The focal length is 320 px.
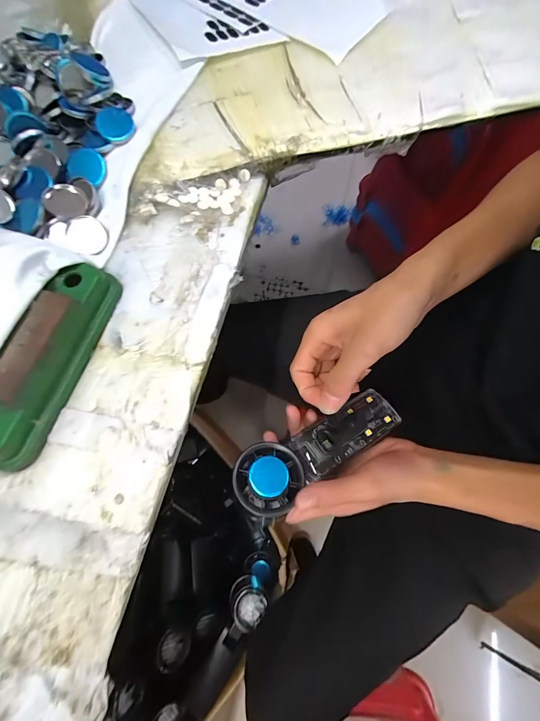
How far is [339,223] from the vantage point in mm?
1205

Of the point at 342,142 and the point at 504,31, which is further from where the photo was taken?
the point at 504,31

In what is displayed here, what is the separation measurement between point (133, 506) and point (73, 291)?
15.9cm

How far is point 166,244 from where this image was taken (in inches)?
10.89

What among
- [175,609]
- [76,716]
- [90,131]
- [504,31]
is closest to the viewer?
[76,716]

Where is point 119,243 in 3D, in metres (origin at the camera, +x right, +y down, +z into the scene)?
(-0.130, -0.101, 0.274)

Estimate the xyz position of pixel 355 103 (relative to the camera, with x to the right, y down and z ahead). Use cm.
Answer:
(8.6, -25.7, 31.6)

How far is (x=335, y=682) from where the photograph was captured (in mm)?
363

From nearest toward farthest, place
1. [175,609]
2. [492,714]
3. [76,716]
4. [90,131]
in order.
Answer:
1. [76,716]
2. [90,131]
3. [175,609]
4. [492,714]

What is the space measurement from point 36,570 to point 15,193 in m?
0.286

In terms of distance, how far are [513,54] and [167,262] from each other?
465 mm

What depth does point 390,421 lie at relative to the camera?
29.6 centimetres

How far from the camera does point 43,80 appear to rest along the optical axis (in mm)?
302

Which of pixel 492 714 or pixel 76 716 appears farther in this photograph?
pixel 492 714

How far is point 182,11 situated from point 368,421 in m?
0.481

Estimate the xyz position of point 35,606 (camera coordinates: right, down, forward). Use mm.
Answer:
(-132, 139, 178)

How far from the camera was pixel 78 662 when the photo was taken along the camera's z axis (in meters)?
0.178

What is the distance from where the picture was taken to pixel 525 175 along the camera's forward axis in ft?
0.919

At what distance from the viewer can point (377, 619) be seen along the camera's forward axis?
1.242 feet

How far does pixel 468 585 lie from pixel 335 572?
0.149 metres

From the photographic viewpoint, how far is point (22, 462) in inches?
8.30

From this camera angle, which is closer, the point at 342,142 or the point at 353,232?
the point at 342,142

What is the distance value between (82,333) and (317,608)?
1.358 feet
